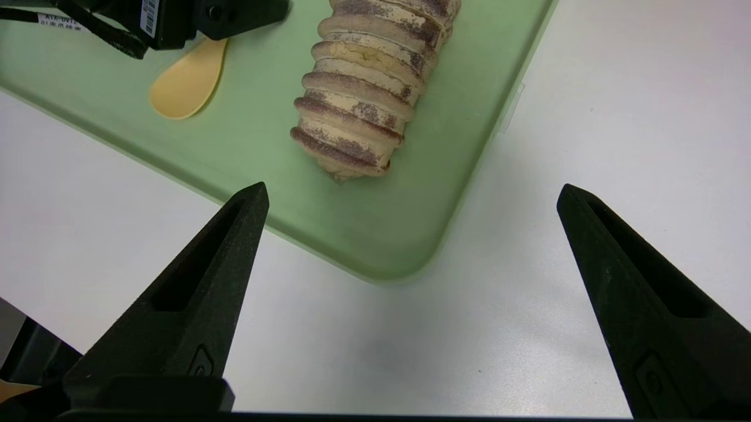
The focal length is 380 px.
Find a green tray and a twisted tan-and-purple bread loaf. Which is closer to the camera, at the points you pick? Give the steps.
Green tray: at (366, 221), depth ≈ 22.8 cm
Twisted tan-and-purple bread loaf: at (384, 36), depth ≈ 19.1 cm
Comparison: 19.1 < 22.8
Closer to the camera: twisted tan-and-purple bread loaf
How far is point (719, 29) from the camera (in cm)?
20.0
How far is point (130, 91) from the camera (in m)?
0.27
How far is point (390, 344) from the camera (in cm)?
22.0
